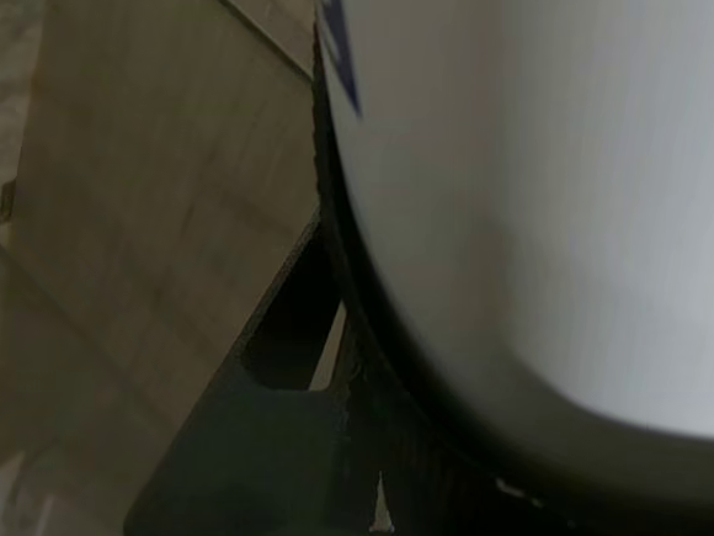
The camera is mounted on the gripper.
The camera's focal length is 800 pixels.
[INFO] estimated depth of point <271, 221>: 35.9 inches
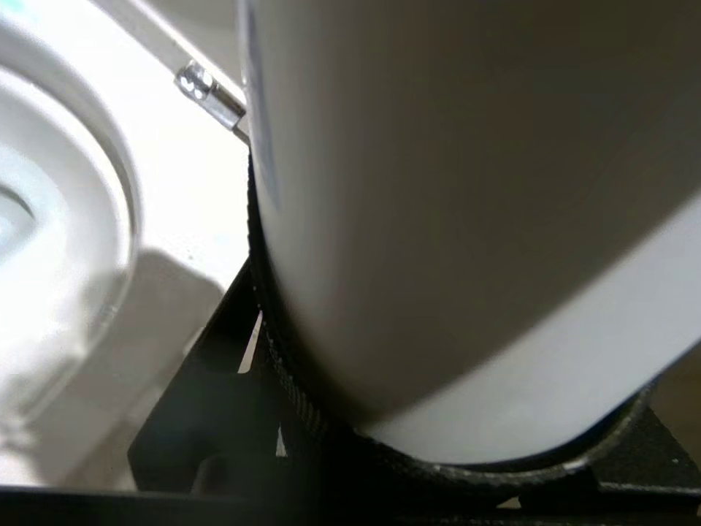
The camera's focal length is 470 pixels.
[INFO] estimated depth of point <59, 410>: 12.2 inches
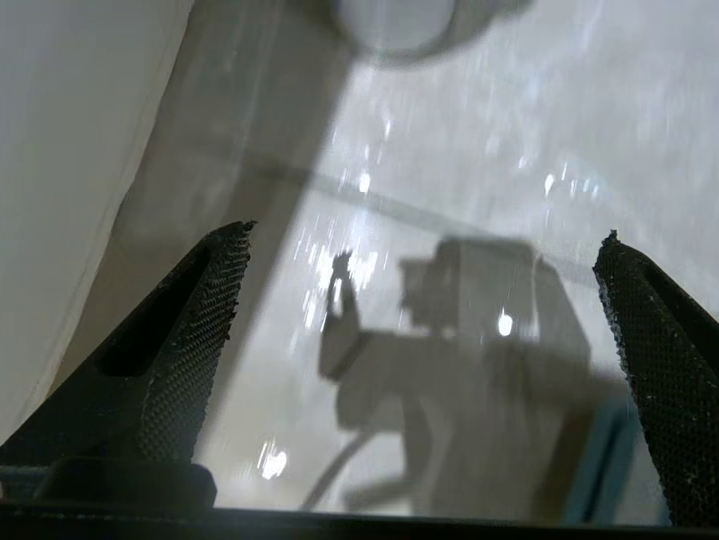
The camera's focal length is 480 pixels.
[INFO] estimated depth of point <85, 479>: 2.4 inches
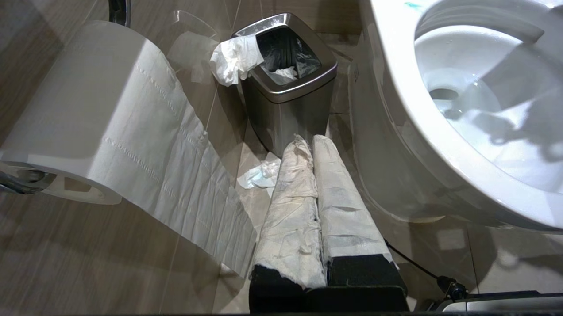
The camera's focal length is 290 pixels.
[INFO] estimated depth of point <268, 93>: 23.1 inches
